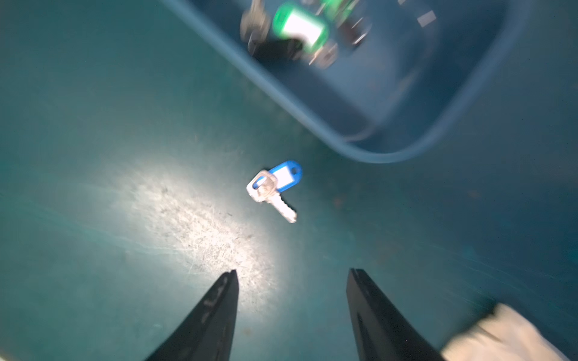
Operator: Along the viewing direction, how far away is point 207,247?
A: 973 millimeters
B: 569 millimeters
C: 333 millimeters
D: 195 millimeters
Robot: D
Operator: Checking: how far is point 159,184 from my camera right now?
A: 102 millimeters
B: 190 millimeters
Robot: B
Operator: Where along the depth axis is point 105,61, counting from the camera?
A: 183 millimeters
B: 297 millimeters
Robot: A
